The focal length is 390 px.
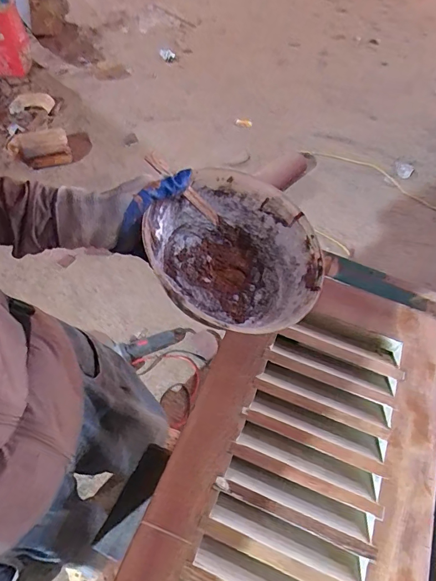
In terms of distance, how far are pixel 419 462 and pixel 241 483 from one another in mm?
205

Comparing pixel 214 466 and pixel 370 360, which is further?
pixel 370 360

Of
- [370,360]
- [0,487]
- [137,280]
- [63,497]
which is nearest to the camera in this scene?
[0,487]

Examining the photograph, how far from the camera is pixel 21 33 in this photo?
224.6 centimetres

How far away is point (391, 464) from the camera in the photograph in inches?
17.32

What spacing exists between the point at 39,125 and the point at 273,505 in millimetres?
2218

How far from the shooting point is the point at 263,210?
51.0 cm

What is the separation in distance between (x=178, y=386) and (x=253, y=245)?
0.92 meters

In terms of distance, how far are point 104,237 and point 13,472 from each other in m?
0.24

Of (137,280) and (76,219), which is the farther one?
(137,280)

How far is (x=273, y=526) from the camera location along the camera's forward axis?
0.42 metres

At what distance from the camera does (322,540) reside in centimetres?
41.1

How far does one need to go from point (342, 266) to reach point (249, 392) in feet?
0.95

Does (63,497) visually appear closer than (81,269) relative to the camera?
Yes

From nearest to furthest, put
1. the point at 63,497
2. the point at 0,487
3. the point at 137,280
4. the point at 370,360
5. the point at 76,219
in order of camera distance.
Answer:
1. the point at 0,487
2. the point at 76,219
3. the point at 63,497
4. the point at 370,360
5. the point at 137,280

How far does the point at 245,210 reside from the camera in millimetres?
514

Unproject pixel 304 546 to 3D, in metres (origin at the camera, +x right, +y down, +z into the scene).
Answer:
(0.090, 0.266, 0.406)

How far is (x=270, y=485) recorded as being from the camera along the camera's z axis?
1.397ft

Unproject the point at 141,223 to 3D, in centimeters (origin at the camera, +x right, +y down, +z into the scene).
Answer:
(-8.0, -7.0, 41.1)

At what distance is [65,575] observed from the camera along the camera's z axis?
39.94 inches

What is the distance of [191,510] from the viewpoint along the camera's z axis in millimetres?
402

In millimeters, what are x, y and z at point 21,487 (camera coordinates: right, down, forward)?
(-177, 177, 350)

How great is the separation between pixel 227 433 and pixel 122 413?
0.21m
